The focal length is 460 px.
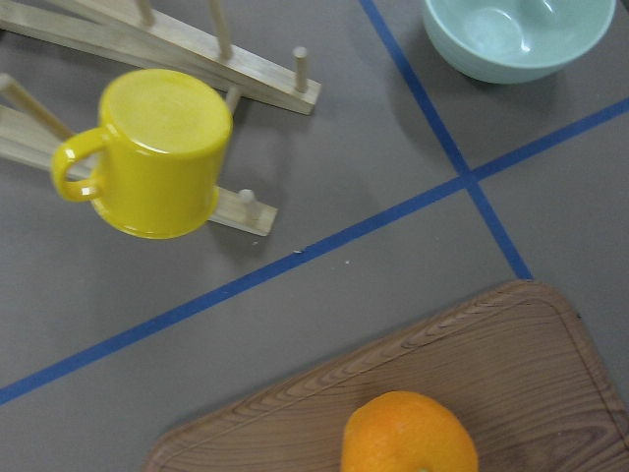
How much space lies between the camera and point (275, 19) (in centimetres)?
37.2

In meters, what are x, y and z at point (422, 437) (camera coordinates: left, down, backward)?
(-0.056, 0.103, -0.236)

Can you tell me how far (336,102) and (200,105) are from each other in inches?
5.44

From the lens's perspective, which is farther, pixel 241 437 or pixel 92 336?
pixel 92 336

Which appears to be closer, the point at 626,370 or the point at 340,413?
the point at 340,413

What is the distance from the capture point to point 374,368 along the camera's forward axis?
0.29m

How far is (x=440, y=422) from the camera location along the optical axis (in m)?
0.24

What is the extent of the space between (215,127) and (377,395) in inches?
7.50

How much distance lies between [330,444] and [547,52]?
12.46 inches

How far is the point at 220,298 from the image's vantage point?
0.32 m

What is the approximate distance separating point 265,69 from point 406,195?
13.7 cm

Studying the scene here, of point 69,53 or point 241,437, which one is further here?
point 69,53

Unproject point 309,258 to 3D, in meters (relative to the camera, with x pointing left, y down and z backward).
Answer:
(0.004, 0.014, -0.326)

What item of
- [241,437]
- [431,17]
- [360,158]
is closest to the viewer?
[241,437]

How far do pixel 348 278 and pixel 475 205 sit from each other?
10.9cm

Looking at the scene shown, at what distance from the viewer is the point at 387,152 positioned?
0.34 meters

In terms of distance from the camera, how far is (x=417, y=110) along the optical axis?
35.3cm

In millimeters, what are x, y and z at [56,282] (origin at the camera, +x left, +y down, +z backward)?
(182, 32, -321)

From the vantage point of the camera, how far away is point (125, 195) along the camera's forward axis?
246 mm

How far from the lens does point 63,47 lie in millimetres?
363

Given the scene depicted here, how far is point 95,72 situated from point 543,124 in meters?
0.35

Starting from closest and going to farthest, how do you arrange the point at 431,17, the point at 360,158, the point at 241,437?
the point at 241,437 → the point at 431,17 → the point at 360,158

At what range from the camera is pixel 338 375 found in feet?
0.96
